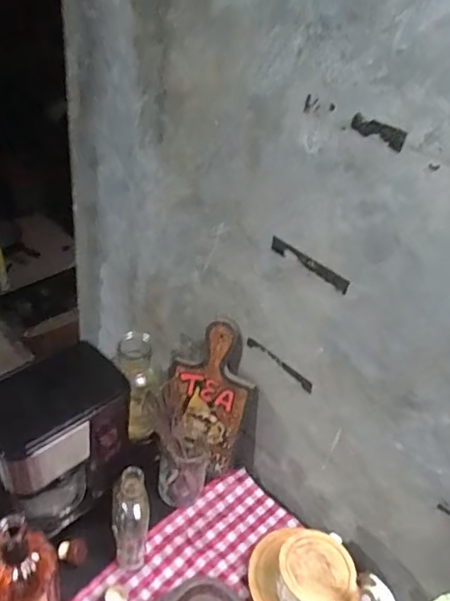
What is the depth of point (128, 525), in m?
0.71
